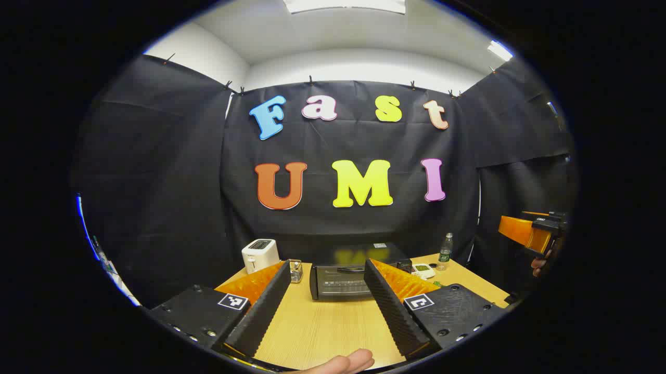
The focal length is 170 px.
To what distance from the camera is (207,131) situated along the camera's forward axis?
0.703 m

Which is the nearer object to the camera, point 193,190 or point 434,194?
point 193,190

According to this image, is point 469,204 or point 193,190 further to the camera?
point 469,204

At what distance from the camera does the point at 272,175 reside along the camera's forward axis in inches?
34.64

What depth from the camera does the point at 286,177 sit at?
88.5 centimetres

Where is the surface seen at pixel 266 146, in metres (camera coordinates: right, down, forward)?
(-0.383, -0.300, 0.903)

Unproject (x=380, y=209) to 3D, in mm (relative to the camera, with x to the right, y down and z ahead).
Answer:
(263, 116, 860)

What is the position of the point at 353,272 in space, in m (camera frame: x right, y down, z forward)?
(0.065, 0.270, 0.426)

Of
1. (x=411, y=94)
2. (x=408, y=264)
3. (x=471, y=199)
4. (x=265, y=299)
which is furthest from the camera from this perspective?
(x=411, y=94)

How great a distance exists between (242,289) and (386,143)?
0.995 meters

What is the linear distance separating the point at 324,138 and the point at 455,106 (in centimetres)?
100.3

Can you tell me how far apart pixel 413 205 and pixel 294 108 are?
38.74 inches

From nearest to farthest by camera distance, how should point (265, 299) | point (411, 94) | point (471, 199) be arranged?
point (265, 299)
point (471, 199)
point (411, 94)

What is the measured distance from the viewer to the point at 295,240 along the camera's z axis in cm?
84.1

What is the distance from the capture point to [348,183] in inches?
34.87

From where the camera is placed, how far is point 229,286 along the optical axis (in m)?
0.074

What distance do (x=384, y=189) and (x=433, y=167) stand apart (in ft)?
1.137

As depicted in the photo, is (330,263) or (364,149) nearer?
(330,263)

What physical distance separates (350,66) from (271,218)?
4.594 feet

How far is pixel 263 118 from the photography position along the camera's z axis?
0.910 m

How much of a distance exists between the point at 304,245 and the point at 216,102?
114.0 centimetres

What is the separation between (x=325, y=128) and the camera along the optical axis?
909mm

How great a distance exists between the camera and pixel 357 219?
85.6cm
